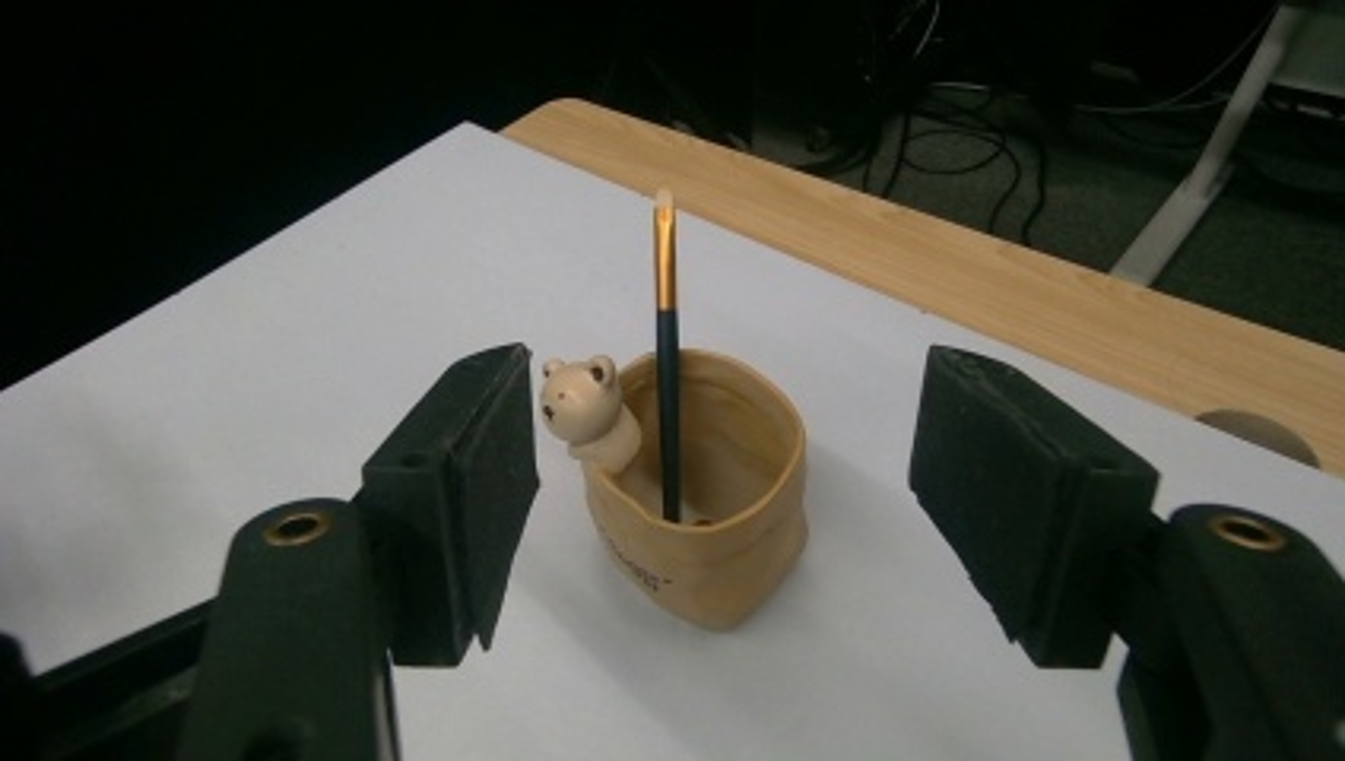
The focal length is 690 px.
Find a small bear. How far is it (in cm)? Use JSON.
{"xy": [585, 413], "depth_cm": 21.4}
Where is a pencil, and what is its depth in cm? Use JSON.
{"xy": [664, 214], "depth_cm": 23.5}
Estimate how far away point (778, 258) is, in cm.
39.8
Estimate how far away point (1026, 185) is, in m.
1.516
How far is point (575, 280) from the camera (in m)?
0.411
